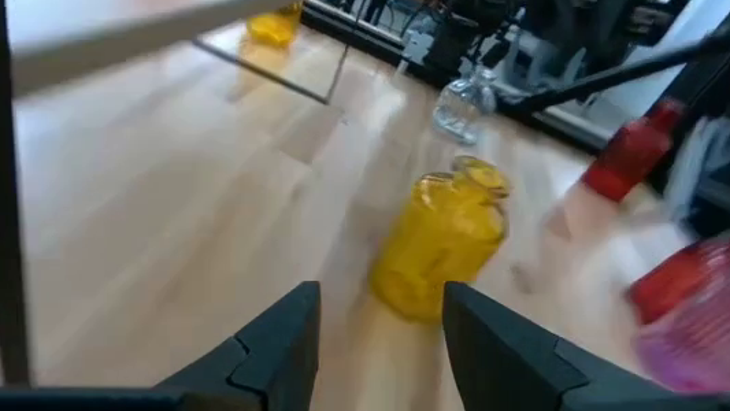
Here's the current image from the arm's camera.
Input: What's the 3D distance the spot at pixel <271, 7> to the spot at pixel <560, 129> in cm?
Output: 60.8 centimeters.
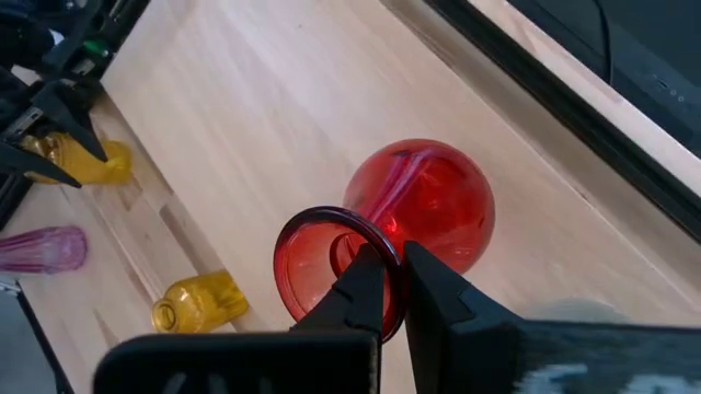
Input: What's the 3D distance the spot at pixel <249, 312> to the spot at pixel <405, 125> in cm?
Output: 32.2 centimeters.
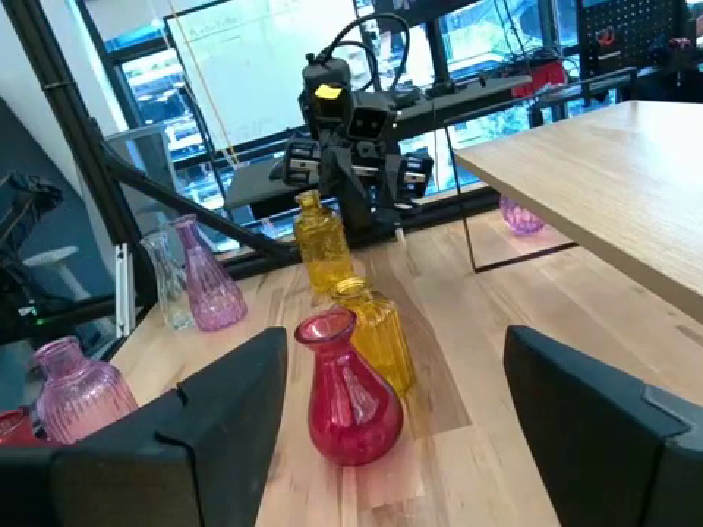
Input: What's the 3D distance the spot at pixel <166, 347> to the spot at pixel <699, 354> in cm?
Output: 55.6 centimeters.
